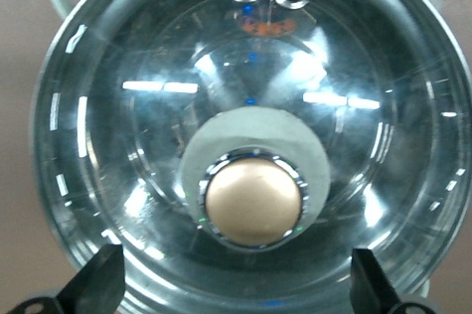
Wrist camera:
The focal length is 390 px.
With depth held fixed, what translation aligns the gripper with the round knob? -> 0.7 cm to the right and 3.3 cm up.
For this image, determine the depth of the round knob. -> ~15.1 cm.
